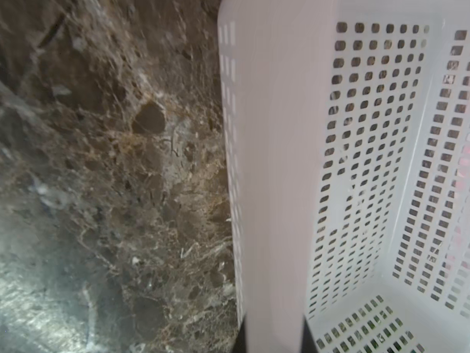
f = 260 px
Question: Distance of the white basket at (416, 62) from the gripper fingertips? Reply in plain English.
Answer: It's 22.1 centimeters.

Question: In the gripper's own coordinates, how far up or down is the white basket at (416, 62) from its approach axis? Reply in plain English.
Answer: You'd move 6.5 centimeters up.

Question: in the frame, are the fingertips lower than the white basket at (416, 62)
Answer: Yes.

